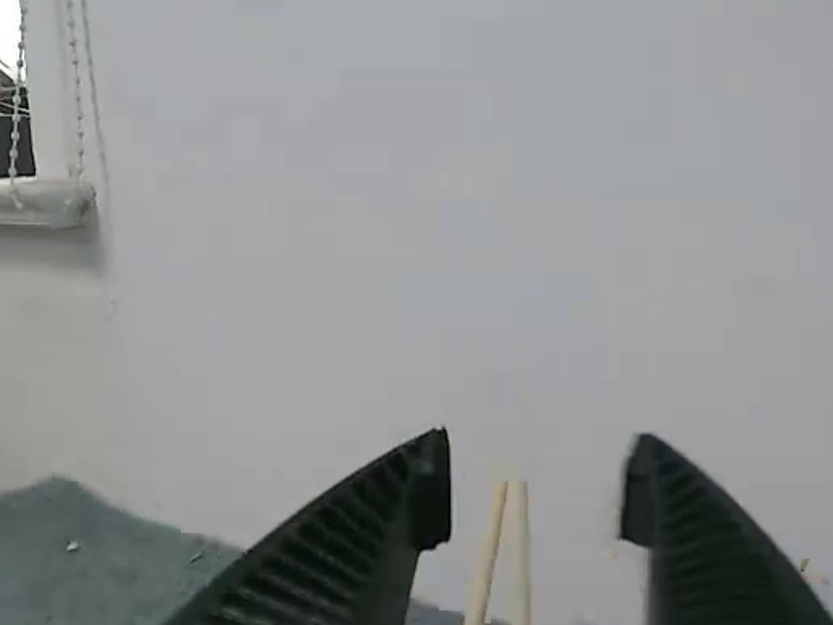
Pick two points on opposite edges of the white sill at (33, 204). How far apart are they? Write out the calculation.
Real size ~ 3.5 cm
Opposite edges: (33, 226), (35, 179)
Size in the image = sqrt((35 - 33)**2 + (226 - 179)**2) = 47 px
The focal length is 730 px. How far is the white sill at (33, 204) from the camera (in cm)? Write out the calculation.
Depth = focal length * real size / size in the image = 730 * 3.5 / 47 = 54.4 cm
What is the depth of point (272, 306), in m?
0.484
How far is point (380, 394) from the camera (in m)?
0.461
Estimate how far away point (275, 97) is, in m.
0.453
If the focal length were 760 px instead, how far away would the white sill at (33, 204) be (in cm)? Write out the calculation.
Depth = focal length * real size / size in the image = 760 * 3.5 / 47 = 56.6 cm
